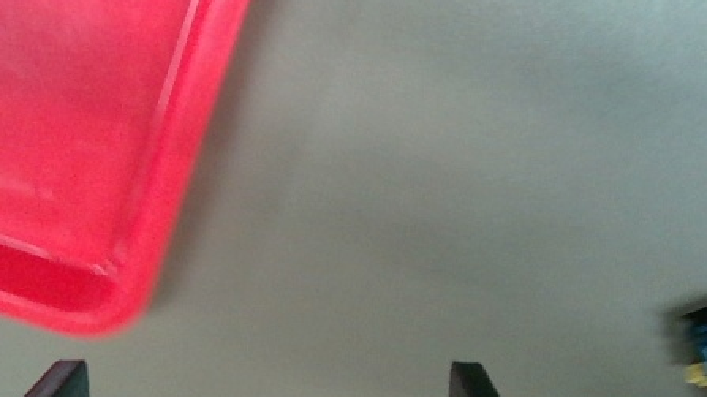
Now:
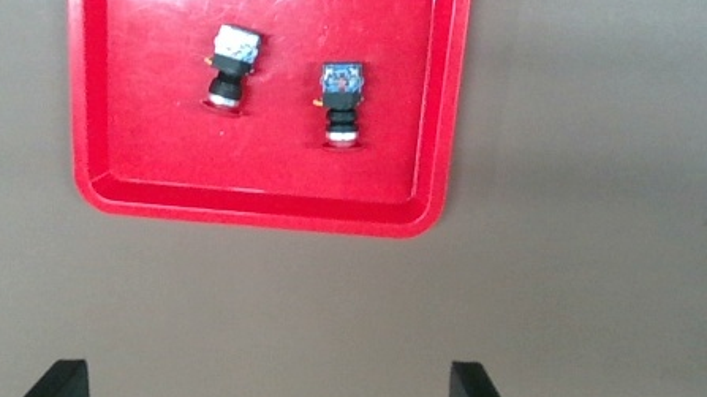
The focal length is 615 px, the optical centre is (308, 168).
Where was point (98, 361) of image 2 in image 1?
out of view
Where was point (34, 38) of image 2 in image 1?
out of view
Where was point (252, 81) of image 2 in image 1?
out of view
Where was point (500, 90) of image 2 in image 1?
[293, 139]
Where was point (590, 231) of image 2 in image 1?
[381, 379]
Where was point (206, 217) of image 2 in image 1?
out of view
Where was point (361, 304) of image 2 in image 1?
[13, 392]
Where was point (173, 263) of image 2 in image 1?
out of view
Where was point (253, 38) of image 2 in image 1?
out of view
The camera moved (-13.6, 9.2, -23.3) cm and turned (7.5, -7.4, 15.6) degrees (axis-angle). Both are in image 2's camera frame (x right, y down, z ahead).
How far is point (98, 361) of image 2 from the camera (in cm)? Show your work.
Match in image 1: out of view, so can't triangulate
Depth: about 63.5 cm
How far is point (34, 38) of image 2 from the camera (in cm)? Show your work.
Match in image 1: out of view, so can't triangulate
Depth: about 55.0 cm
